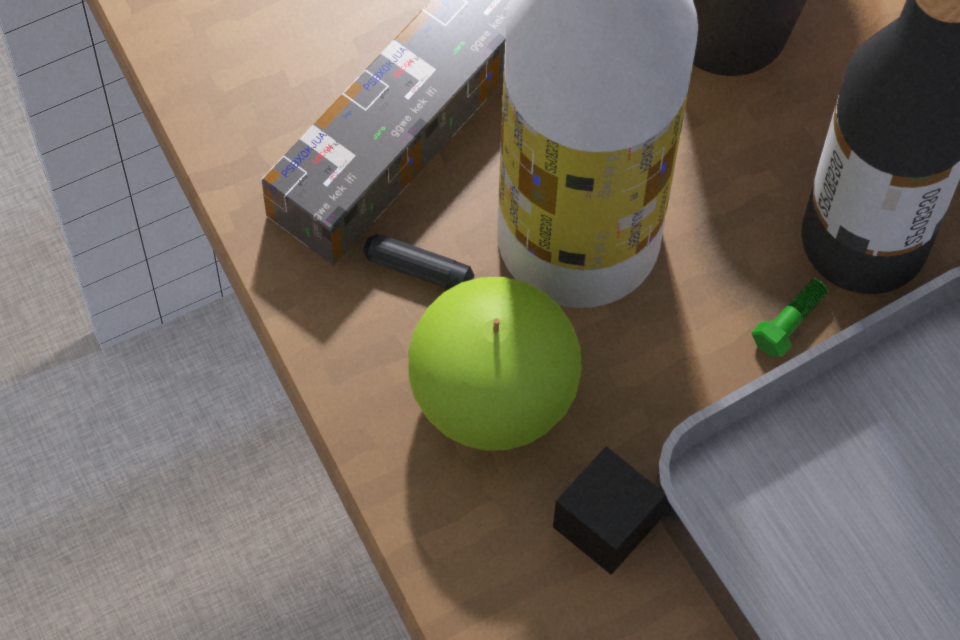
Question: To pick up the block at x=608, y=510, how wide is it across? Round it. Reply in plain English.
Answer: Side to side, the width of the block at x=608, y=510 is about 4 cm.

